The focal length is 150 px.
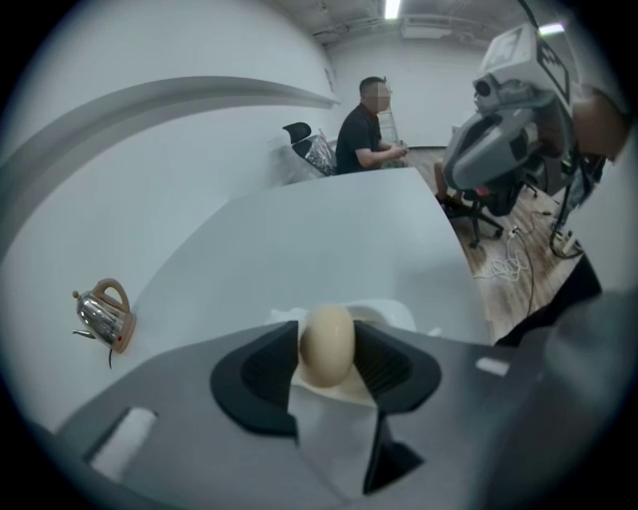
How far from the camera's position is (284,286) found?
233 mm

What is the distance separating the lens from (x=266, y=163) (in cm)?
108.4

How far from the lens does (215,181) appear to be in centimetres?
71.4

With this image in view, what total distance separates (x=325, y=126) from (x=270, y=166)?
1.874 meters

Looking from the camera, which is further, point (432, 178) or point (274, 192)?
point (432, 178)

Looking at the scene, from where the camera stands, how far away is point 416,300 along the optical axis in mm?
160

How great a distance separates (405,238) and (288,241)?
22.7 cm

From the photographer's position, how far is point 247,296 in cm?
23.8

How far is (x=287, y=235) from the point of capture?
33.8 cm

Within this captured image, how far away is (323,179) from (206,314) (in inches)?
22.08

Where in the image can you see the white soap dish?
[394,311]

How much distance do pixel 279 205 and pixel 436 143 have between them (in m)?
5.336

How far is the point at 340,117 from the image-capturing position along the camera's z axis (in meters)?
3.069

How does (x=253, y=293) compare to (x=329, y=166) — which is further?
(x=329, y=166)

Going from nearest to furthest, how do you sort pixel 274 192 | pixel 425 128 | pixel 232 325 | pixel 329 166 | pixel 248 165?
pixel 232 325, pixel 274 192, pixel 248 165, pixel 329 166, pixel 425 128

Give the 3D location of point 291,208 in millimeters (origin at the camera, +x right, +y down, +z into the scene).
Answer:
(-85, -126, 440)

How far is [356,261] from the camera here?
0.231m

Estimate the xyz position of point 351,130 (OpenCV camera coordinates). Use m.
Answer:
(0.195, -0.743, 0.782)

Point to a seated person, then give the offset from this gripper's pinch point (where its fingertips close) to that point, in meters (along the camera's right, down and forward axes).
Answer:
[360, 130], offset (0.239, -0.786, 0.655)
